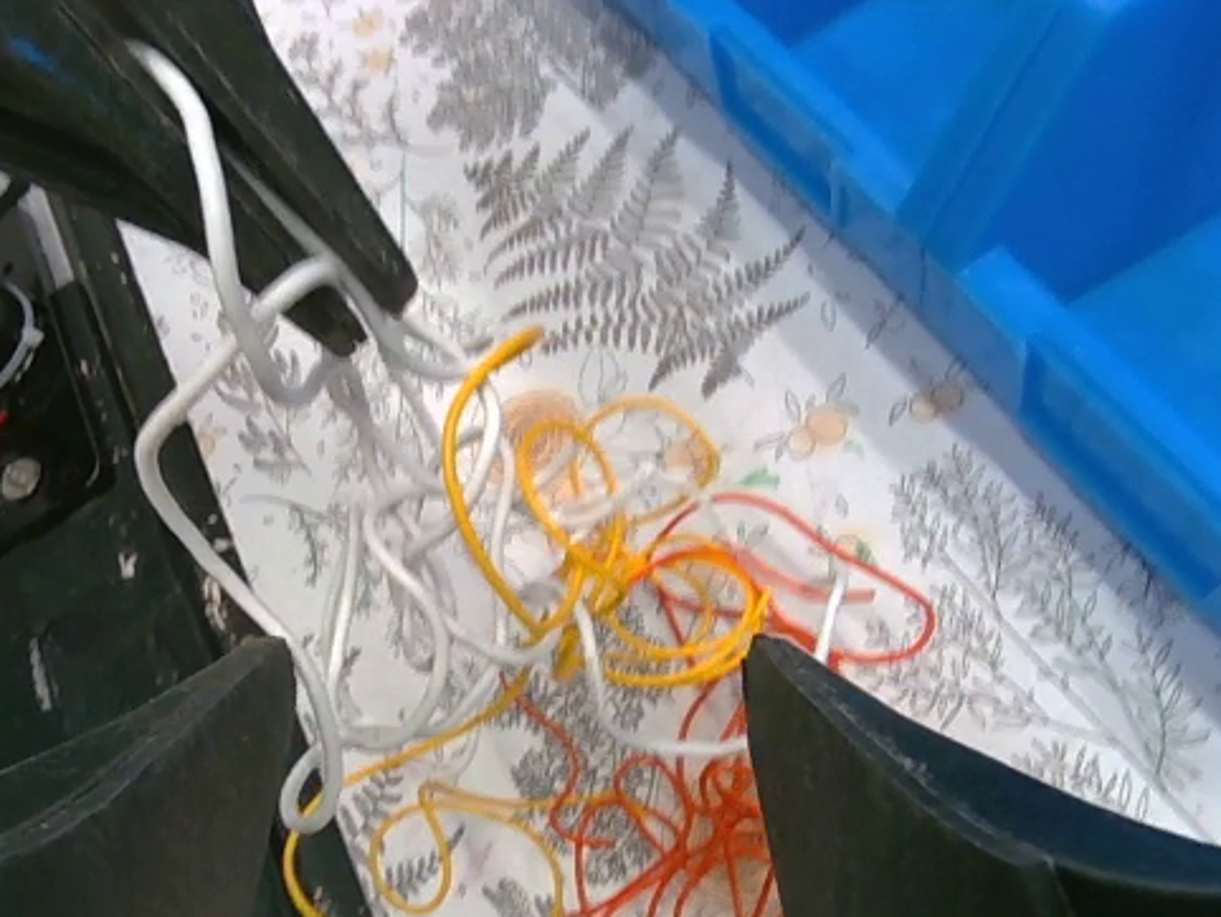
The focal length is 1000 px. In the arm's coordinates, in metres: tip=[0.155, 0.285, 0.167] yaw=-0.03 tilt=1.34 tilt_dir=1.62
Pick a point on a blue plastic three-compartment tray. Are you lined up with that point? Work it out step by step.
Blue plastic three-compartment tray: pixel (1062, 120)
Spot straight below the gripper: (694, 831)
Error right in the picture: about 0.112 m
Error up in the picture: about 0.135 m
Picture right, in the arm's axes = (cos(yaw), sin(yaw)) = (cos(-0.03), sin(-0.03)) = (1.000, -0.030)
Picture up, in the arm's axes = (-sin(yaw), cos(yaw)) = (0.030, 1.000)
Move = error right * picture right + error up * picture up = 0.112 * (1.000, -0.030) + 0.135 * (0.030, 1.000) = (0.116, 0.132) m
Target = tip + move = (0.155, 0.285) + (0.116, 0.132) = (0.271, 0.417) m
Distance to move = sqrt(0.116^2 + 0.132^2) = 0.176 m
Lined up (within 0.02 m)? 0.176 >= 0.02, so no
